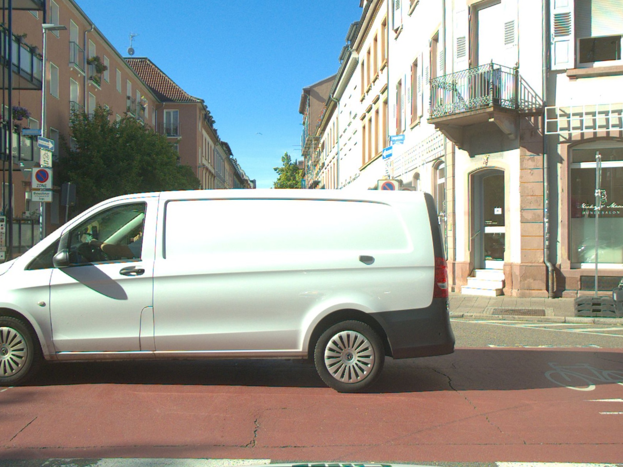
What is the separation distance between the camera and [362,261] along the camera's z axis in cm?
590

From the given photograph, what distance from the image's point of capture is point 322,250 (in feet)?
19.7

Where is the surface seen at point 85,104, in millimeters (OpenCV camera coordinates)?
(-12032, -6558, 33449)

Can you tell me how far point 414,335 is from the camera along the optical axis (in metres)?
5.92

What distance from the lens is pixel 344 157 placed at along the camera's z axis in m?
43.5

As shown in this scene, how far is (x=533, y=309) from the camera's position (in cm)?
1286

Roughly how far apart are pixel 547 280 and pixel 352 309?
10.2 meters

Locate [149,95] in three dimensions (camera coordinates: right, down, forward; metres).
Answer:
(-12.98, -10.52, 50.32)

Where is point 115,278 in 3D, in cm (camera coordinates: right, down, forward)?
(-190, 42, 611)

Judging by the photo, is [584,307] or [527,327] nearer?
[527,327]

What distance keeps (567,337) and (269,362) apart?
5331 mm

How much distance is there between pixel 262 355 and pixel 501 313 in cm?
776

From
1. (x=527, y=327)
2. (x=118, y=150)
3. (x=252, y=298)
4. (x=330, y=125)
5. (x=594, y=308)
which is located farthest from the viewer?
(x=330, y=125)

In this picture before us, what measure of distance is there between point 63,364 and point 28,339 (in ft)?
1.51

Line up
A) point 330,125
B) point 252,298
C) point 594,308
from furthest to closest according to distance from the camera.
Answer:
point 330,125 → point 594,308 → point 252,298

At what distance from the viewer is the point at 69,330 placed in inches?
245

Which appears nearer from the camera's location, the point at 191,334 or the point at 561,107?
the point at 191,334

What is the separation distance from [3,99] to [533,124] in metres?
18.9

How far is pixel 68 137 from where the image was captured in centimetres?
3068

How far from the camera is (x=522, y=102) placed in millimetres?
14922

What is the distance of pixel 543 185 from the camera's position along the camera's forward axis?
48.4ft

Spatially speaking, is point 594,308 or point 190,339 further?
point 594,308

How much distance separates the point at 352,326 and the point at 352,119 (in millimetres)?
32664
